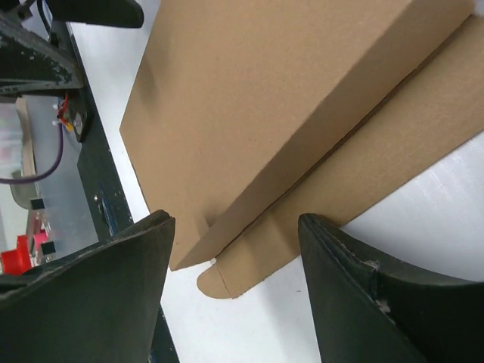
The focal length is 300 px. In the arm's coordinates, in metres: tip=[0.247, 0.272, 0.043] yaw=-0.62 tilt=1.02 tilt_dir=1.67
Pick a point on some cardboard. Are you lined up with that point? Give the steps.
Cardboard: at (434, 113)
Spot straight below the gripper: (248, 212)
Gap right in the picture ≈ 0.074 m
Gap up in the picture ≈ 0.050 m
Picture right, in the arm's axes = (cos(yaw), sin(yaw)) = (cos(-0.62), sin(-0.62)) = (0.814, -0.581)
Picture up, in the arm's axes = (-sin(yaw), cos(yaw)) = (0.581, 0.814)
Move = gap right · picture right + gap up · picture up = 0.074 · (0.814, -0.581) + 0.050 · (0.581, 0.814) = (0.089, -0.002) m
New position = tip + move = (0.247, 0.272) + (0.089, -0.002) = (0.336, 0.270) m
Distance to move = √(0.089² + (-0.002)²) = 0.089 m
Lined up (within 0.02 m)? 0.089 ≥ 0.02, so no
